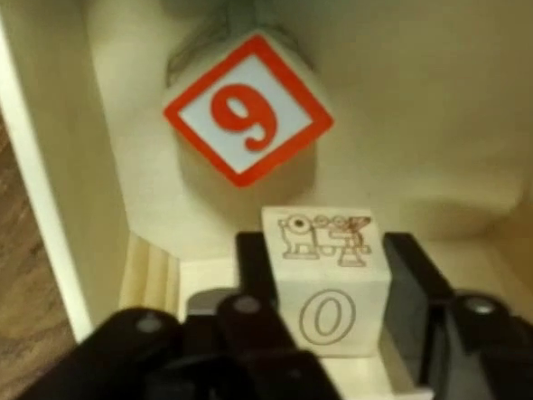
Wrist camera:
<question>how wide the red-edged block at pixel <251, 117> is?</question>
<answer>approx. 30 mm</answer>
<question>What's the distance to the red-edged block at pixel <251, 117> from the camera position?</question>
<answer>approx. 157 mm</answer>
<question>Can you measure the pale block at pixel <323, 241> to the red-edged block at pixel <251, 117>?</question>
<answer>approx. 36 mm</answer>
